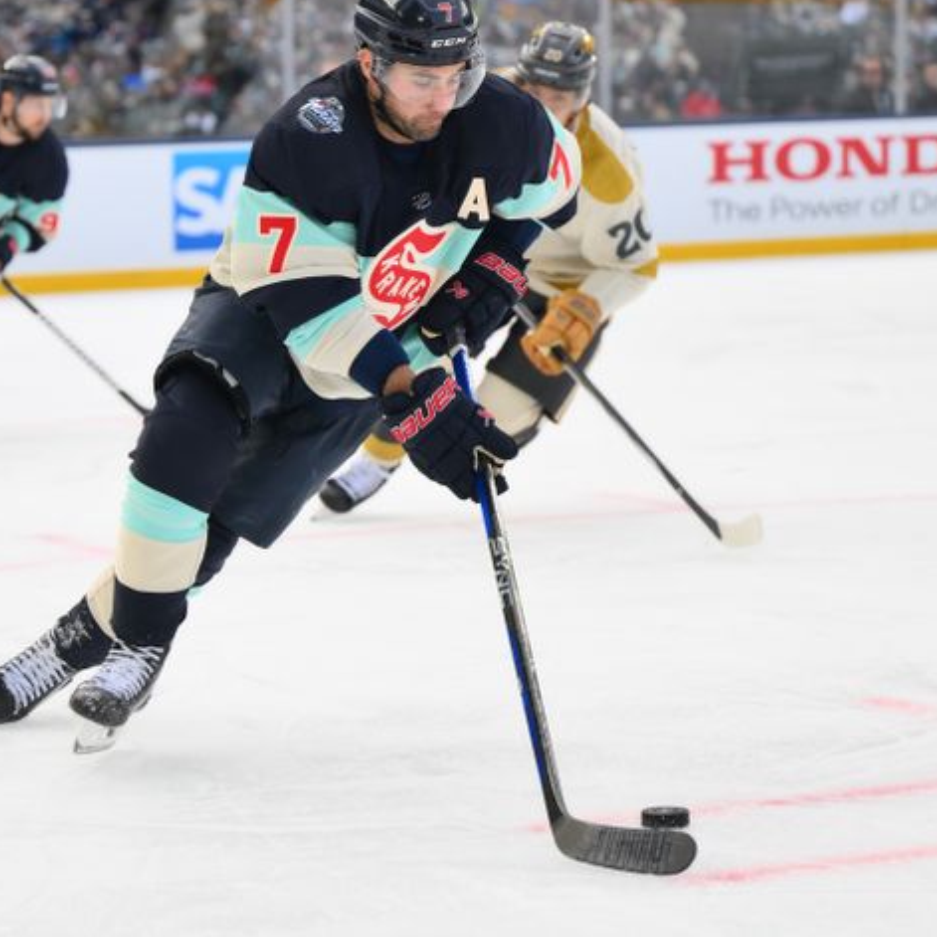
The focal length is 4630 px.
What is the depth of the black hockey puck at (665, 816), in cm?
527.1
